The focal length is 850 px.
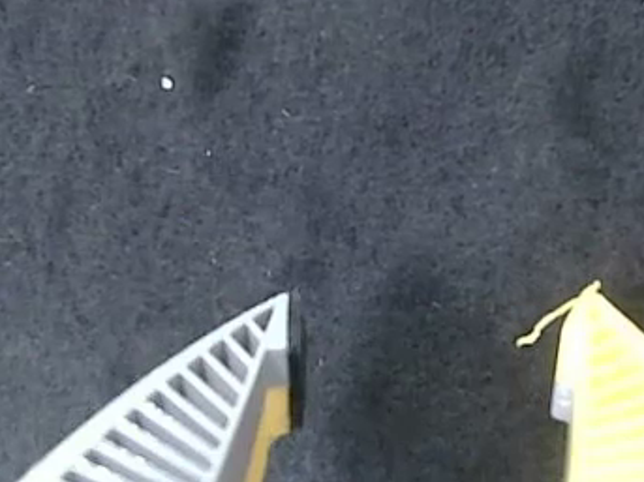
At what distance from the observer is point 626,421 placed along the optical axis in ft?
0.331

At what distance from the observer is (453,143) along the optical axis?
14.2 cm

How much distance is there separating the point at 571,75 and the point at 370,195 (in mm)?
38

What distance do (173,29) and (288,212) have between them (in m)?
0.041

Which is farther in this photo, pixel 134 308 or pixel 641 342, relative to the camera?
pixel 134 308

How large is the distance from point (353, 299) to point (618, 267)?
0.141 feet

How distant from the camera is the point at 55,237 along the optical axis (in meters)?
0.158

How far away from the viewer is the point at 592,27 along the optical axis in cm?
13.7

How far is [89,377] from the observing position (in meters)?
0.155

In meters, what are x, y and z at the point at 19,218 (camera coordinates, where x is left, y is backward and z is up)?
(0.056, -0.160, 0.004)

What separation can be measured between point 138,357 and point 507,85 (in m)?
0.080

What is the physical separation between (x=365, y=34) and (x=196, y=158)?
0.037 metres

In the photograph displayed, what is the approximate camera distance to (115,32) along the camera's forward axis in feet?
0.519

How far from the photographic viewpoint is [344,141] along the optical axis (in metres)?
0.146

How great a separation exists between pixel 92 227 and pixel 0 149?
2.5 cm

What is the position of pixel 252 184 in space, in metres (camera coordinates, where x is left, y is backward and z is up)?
(0.012, -0.150, 0.010)

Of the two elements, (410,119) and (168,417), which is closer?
(168,417)

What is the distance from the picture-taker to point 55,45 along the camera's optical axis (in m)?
0.161

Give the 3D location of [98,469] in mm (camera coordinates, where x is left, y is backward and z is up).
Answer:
(24, -94, -24)

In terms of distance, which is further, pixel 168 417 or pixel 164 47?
pixel 164 47

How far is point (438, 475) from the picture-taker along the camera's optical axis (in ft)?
0.455
